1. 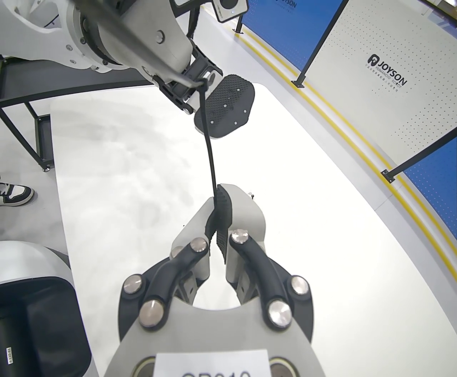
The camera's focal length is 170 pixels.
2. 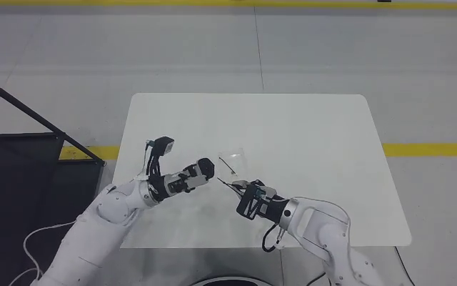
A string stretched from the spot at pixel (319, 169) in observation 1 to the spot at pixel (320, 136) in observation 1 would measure 4 ft.
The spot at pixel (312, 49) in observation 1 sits 5 ft from the camera.
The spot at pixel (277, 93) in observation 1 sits 5 ft from the camera.
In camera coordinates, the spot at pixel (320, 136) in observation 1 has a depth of 5 ft.
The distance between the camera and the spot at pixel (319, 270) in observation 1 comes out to 1 ft.
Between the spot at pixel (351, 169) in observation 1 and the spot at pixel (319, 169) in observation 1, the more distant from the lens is the spot at pixel (351, 169) in observation 1.
